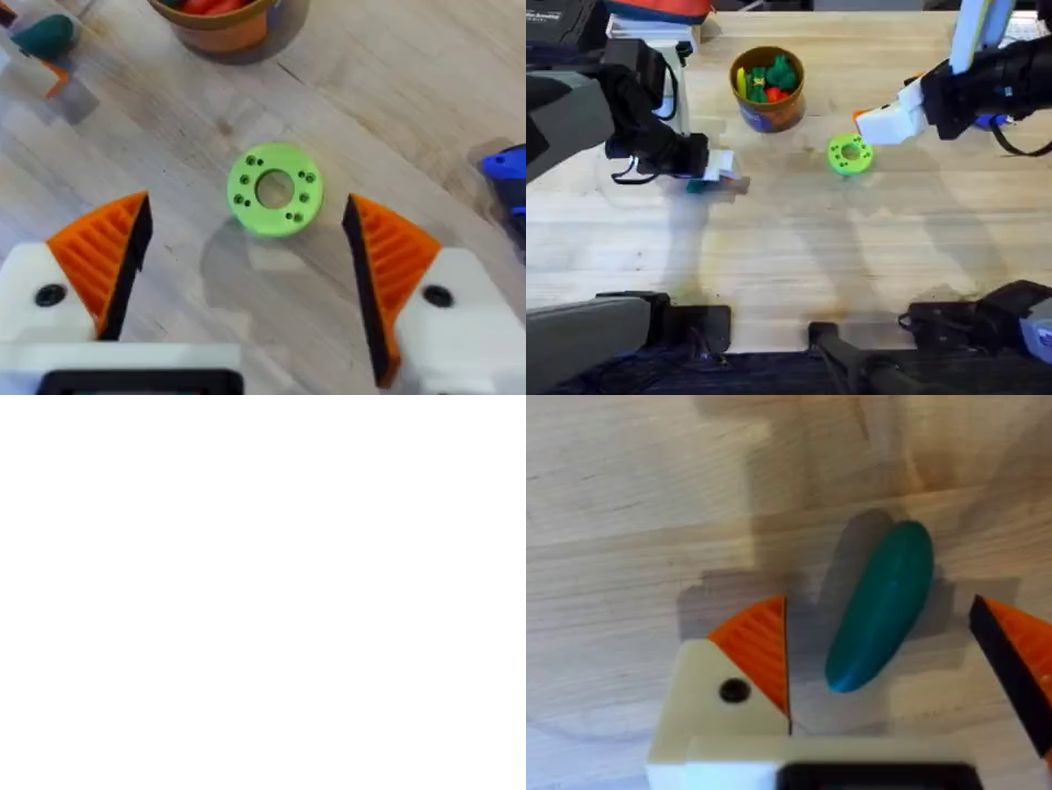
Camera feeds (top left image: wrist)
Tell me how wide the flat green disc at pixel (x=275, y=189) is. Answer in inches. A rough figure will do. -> 3 in or so.
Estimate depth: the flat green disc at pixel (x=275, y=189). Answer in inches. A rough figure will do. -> The depth is 15 in.
